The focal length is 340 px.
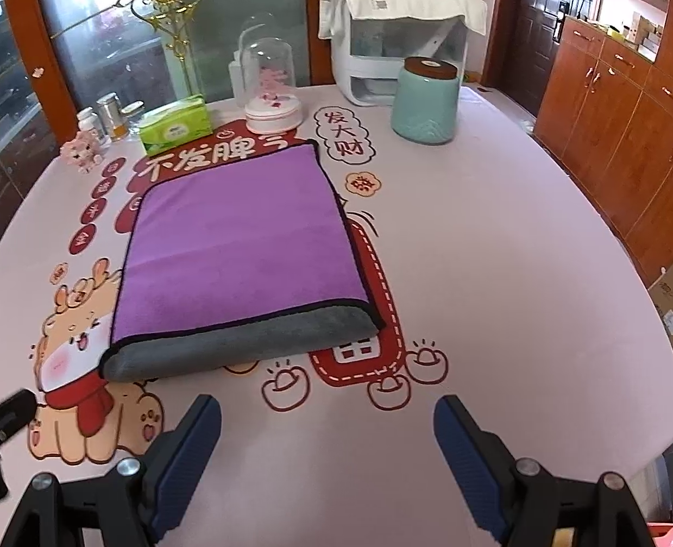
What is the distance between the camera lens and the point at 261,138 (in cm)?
54.4

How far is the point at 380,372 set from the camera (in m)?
0.291

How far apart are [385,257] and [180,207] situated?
0.290 metres

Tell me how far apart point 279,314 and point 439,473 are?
0.207 metres

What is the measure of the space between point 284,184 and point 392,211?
15.2 cm

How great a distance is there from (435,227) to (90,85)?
2.763ft

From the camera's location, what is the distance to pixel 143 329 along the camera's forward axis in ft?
1.019

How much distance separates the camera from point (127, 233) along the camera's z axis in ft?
1.341

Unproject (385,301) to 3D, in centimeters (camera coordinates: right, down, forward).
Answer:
(5.1, 2.9, 33.8)

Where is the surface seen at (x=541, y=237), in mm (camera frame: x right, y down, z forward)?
(288, -57, 402)

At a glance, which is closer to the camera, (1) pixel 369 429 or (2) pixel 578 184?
(1) pixel 369 429

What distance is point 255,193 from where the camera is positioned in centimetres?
43.7

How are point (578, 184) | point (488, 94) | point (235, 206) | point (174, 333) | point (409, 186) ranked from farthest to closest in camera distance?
point (488, 94), point (578, 184), point (409, 186), point (235, 206), point (174, 333)

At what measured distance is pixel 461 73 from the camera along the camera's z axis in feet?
1.791

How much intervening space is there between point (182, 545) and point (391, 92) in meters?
0.778

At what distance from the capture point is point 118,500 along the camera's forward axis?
2.19 inches

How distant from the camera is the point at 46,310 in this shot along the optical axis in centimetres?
33.1

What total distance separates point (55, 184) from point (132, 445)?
0.646 m

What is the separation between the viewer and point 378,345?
0.308 m

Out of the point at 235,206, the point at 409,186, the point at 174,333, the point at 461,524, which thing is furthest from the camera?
the point at 409,186

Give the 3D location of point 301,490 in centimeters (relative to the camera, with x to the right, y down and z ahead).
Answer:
(-2.8, 17.5, 22.7)

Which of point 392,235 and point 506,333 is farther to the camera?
point 392,235

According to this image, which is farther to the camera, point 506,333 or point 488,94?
point 488,94
